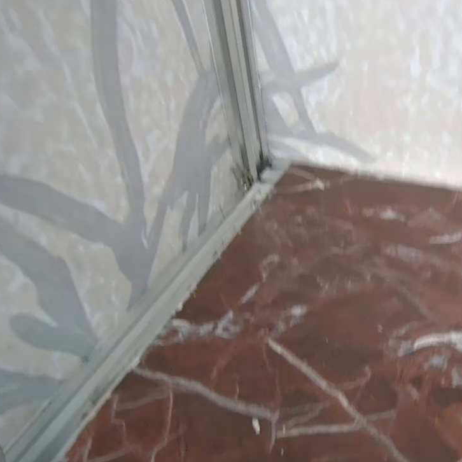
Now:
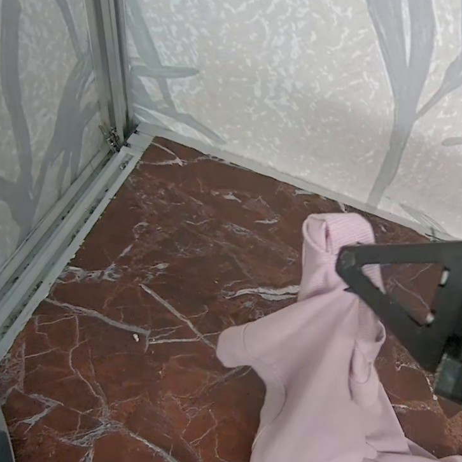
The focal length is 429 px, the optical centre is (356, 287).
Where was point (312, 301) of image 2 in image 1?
moved
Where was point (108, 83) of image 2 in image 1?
[237, 112]
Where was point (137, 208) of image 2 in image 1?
[267, 240]
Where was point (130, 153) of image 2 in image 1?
[263, 187]
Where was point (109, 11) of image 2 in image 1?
[231, 9]
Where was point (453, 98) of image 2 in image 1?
out of view
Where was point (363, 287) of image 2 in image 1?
moved
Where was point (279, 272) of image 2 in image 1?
out of view
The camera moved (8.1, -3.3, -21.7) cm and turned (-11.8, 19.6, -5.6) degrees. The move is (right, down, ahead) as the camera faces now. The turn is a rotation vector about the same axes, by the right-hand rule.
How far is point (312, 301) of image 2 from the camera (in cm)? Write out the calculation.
In image 1: it moved, so can't triangulate
Estimated depth ~ 29.8 cm
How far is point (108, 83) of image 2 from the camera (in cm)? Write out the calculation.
In image 1: (237, 112)
Lens distortion: small, but non-square pixels can throw off triangulation
Estimated depth ~ 57.0 cm
